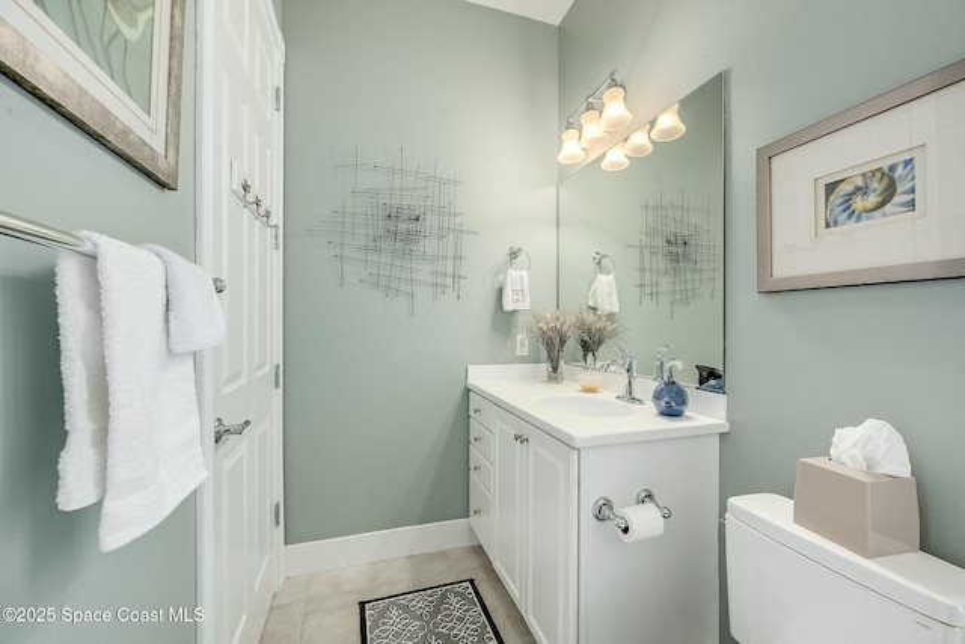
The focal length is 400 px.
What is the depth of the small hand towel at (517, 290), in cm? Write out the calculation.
Opposite edges: (515, 268), (515, 311)
Actual size ≈ 22.5 cm
Size in the image = 311 - 268 = 43 px
Depth = focal length * actual size / size in the image = 400 * 22.5 / 43 = 209.3 cm
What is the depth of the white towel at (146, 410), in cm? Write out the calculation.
Opposite edges: (100, 233), (112, 551)
Actual size ≈ 37.9 cm
Size in the image = sqrt((112 - 100)^2 + (551 - 233)^2) = 318 px
Depth = focal length * actual size / size in the image = 400 * 37.9 / 318 = 47.7 cm
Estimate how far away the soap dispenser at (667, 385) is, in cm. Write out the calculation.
Opposite edges: (667, 347), (657, 413)
Actual size ≈ 22.1 cm
Size in the image = sqrt((667 - 657)^2 + (413 - 347)^2) = 67 px
Depth = focal length * actual size / size in the image = 400 * 22.1 / 67 = 131.9 cm
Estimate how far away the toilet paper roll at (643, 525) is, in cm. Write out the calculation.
Opposite edges: (619, 529), (664, 520)
Actual size ≈ 12.3 cm
Size in the image = sqrt((664 - 619)^2 + (529 - 520)^2) = 46 px
Depth = focal length * actual size / size in the image = 400 * 12.3 / 46 = 107.0 cm
